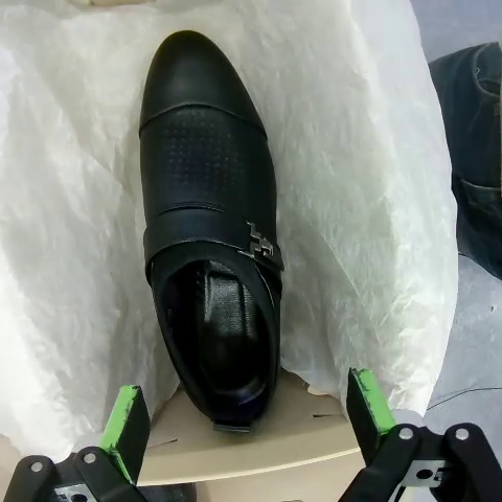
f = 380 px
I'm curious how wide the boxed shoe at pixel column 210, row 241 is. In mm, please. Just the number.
81
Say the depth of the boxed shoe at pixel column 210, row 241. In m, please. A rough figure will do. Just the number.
0.20
